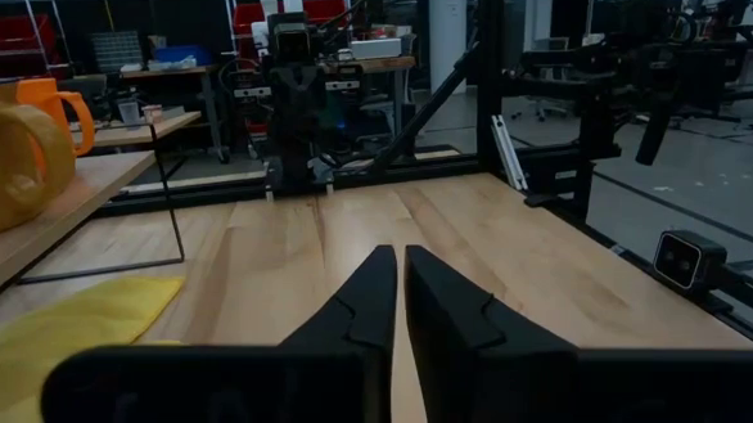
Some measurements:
In the pointing direction, the distance still to close between the jaws and the yellow cloth at pixel (112, 311) is 265 millimeters.
Relative to where the jaws point in the wrist view, the yellow cloth at pixel (112, 311) is 204 millimeters down.
Lining the jaws up with the orange mug at pixel (37, 94) requires a translation of 313 millimeters left and 15 millimeters up.
The lateral shift required before the jaws line up with the yellow cloth at pixel (112, 311) is 277 millimeters left.
In the gripper's forward direction, the gap from the tips to the orange mug at pixel (37, 94) measures 288 millimeters.
The gripper's remaining advance to be level with the amber mug at pixel (3, 192) is 162 millimeters.
With respect to the gripper tips, the lateral displacement of the amber mug at pixel (3, 192) is 254 millimeters left.
